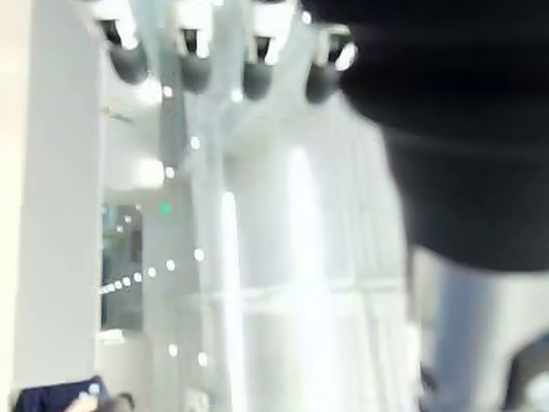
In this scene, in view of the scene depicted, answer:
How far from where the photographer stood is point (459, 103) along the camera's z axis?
1.82 inches

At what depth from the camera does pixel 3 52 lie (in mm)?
222

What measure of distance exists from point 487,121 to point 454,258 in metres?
0.019

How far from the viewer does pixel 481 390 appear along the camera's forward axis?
6.8 centimetres

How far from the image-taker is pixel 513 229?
0.051m

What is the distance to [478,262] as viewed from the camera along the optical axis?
0.180 ft

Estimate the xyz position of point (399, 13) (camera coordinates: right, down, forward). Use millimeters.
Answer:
(13, -21, 45)

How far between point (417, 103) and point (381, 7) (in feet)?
0.037

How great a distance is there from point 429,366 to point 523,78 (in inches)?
1.84

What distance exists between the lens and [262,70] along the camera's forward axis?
163 millimetres

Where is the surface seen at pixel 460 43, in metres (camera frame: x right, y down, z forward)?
(0.019, -0.017, 0.044)

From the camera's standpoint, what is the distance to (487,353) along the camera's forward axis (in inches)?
2.55

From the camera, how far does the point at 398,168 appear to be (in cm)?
6.1

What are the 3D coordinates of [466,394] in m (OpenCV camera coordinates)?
(0.030, 0.029, 0.068)

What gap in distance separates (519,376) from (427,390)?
0.014 meters

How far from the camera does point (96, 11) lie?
0.121m
